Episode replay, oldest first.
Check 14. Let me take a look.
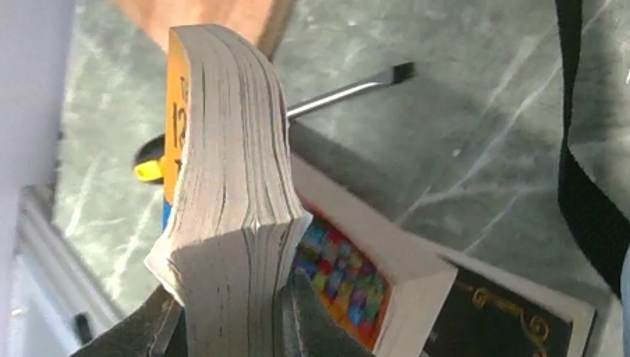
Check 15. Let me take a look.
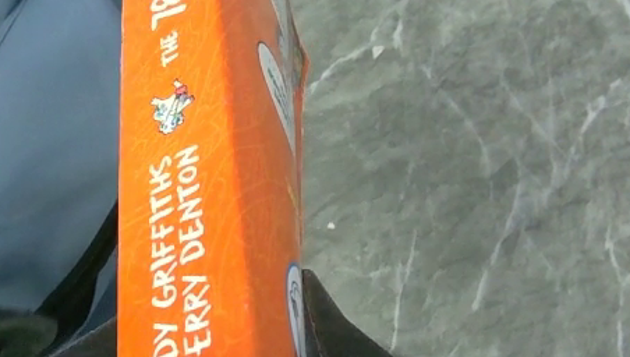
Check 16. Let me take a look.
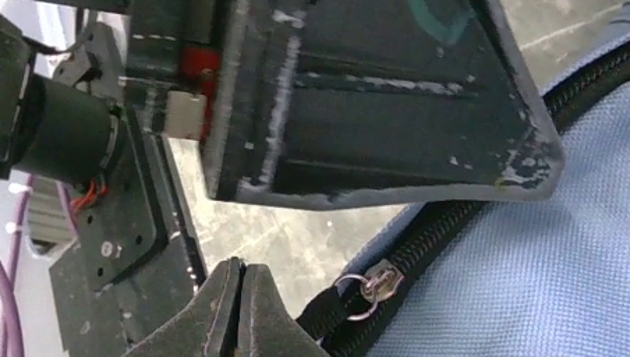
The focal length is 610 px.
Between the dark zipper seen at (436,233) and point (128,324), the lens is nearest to the dark zipper seen at (436,233).
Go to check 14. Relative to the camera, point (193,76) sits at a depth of 13.9 centimetres.
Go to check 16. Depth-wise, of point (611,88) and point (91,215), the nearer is point (611,88).
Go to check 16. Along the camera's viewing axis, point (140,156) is 38.1 centimetres out.
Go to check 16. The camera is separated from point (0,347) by 42.0 centimetres.
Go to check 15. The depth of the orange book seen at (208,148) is 9.1 centimetres.
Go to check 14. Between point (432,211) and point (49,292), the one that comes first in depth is point (432,211).
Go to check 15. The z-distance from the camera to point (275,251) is 8.9 centimetres.
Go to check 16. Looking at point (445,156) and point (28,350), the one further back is point (28,350).
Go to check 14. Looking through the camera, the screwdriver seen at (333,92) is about 28.6 centimetres away.
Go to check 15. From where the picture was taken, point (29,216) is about 31.4 centimetres away.
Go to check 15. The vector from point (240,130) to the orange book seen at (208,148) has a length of 0.6 centimetres.
